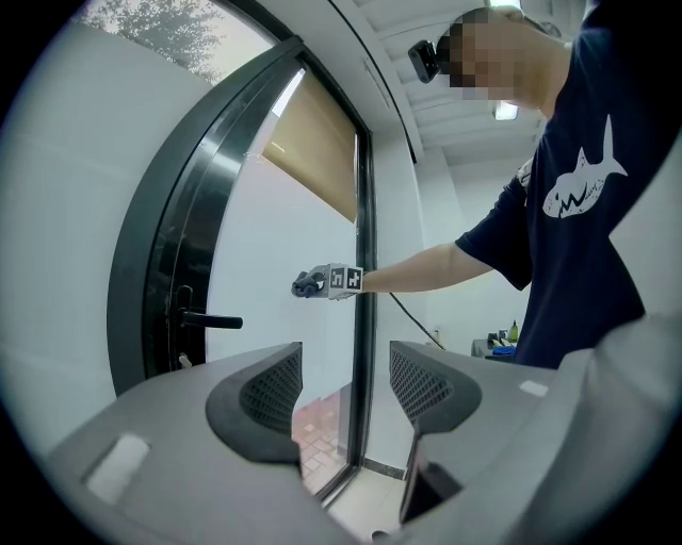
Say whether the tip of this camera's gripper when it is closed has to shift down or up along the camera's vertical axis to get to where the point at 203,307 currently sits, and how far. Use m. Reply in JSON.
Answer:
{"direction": "down", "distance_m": 0.026}

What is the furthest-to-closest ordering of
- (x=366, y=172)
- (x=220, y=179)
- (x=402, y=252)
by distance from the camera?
(x=366, y=172)
(x=402, y=252)
(x=220, y=179)

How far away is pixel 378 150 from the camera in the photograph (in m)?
1.100

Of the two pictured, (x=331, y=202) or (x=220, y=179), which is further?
(x=331, y=202)

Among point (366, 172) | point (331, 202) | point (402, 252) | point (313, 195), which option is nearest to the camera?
point (313, 195)

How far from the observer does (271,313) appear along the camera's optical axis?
425 millimetres

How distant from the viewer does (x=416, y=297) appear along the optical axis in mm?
833

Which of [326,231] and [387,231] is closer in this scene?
[326,231]

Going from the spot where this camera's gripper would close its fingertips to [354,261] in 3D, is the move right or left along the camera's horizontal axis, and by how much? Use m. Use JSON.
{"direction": "right", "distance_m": 0.056}

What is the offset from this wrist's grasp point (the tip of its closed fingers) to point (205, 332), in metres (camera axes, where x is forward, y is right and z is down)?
(0.161, -0.302, 0.083)

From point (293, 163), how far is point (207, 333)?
0.576 metres

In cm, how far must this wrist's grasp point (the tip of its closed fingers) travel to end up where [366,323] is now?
81.0

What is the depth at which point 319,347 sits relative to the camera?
57.4 cm

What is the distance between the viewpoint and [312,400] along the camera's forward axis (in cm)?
51.0

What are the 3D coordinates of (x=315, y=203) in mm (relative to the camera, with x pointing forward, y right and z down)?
(604, -104, -259)

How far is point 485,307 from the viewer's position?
3.426 feet

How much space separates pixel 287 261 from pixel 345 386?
28.41 inches

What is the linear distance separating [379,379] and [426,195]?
161.9 centimetres

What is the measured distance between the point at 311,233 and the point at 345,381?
71.0 centimetres

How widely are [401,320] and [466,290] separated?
757 mm

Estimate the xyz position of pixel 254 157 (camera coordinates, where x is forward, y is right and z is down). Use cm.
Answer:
(37.8, -25.6, -32.8)

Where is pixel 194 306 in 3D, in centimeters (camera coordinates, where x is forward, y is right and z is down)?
(25.2, -29.6, 7.4)

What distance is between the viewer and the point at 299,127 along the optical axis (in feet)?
1.672

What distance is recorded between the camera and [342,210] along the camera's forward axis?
762 millimetres

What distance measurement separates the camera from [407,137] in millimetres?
1221

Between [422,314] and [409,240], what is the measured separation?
0.430 meters

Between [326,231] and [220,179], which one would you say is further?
[326,231]
